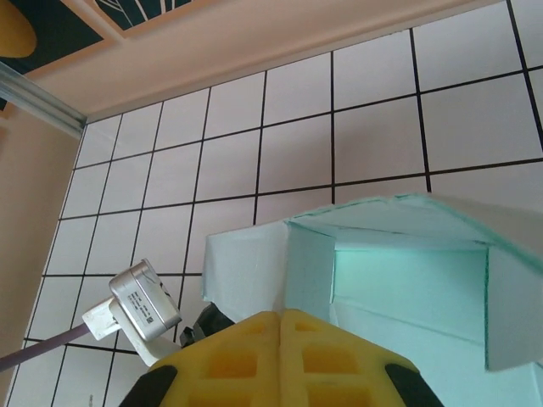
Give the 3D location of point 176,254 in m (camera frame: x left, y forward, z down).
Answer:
(0.129, 0.454, 0.065)

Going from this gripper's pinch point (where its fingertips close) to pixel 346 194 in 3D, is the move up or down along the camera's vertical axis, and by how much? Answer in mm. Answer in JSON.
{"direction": "up", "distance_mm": 48}

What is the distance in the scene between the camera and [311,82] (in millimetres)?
450

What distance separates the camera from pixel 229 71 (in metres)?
0.531

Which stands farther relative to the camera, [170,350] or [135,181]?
[135,181]

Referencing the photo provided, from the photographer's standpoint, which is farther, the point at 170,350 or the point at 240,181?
the point at 240,181

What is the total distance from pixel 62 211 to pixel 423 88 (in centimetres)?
61.4

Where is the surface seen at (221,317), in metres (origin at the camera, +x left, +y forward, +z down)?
(0.032, 0.220, 0.073)

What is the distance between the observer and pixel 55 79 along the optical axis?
60.5 centimetres

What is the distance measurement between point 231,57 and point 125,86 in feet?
0.733

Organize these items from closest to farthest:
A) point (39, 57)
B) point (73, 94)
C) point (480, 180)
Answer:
point (480, 180) < point (39, 57) < point (73, 94)

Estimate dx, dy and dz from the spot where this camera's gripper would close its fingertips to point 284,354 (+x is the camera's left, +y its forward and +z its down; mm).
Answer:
(-1, -26, -5)

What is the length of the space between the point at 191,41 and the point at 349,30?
0.762ft

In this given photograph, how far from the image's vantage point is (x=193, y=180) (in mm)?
485

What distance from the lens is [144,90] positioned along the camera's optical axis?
611 mm

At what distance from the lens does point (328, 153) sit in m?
0.403

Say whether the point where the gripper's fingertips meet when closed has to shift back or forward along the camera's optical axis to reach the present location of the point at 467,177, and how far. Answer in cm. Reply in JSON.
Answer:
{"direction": "forward", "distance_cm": 23.3}

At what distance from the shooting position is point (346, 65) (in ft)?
1.423

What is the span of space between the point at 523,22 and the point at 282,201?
0.321 m

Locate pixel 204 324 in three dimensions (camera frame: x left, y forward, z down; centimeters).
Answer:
(4.5, 22.4, 7.9)

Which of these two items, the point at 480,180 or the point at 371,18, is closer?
the point at 480,180

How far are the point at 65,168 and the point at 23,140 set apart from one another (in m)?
0.088

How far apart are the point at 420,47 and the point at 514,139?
0.517ft

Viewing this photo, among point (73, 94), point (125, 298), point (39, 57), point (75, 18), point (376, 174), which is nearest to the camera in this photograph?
point (125, 298)

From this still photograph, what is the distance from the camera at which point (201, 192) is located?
47.1cm

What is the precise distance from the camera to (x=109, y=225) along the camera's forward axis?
53.3 cm

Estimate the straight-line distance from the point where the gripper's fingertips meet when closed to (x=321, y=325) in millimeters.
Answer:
17
